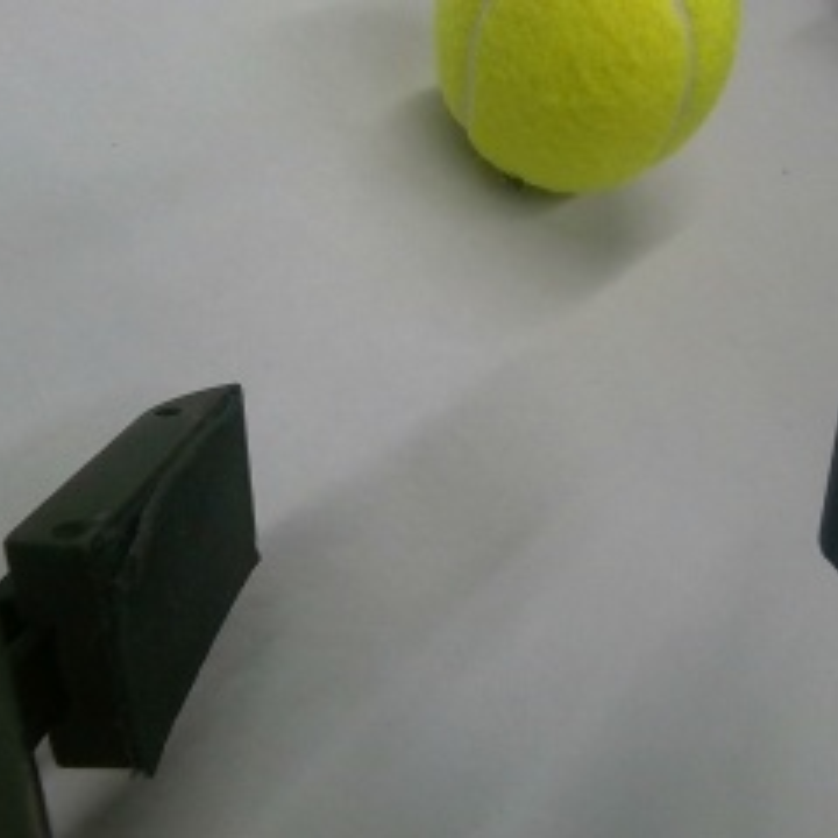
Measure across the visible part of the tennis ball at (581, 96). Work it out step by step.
Physical span ≈ 5.8 cm
Opposite edges: (445, 96), (717, 96)
Span in pixels = 717 - 445 = 272 px
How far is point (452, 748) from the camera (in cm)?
12.2
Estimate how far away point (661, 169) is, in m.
0.215
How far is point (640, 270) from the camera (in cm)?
19.2
